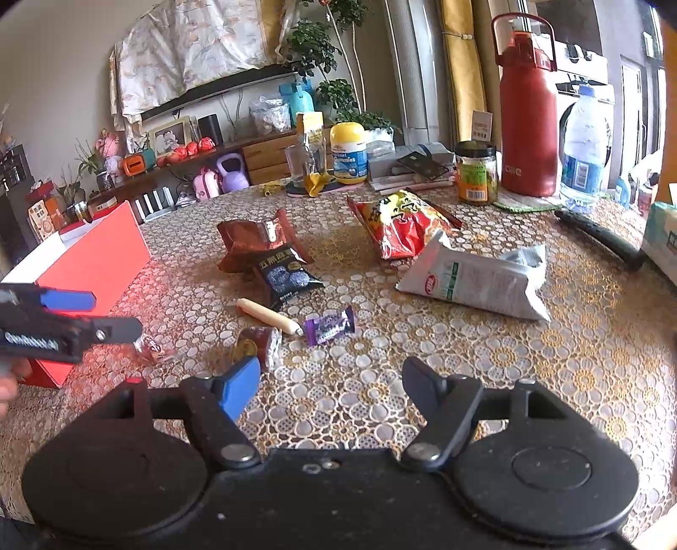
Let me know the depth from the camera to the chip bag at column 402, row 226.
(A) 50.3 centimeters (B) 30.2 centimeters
(B) 30.2 centimeters
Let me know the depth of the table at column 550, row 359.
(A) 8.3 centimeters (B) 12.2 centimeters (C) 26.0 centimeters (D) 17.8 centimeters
(D) 17.8 centimeters
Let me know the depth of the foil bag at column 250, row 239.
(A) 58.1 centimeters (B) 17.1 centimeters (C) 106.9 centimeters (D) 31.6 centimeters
(D) 31.6 centimeters
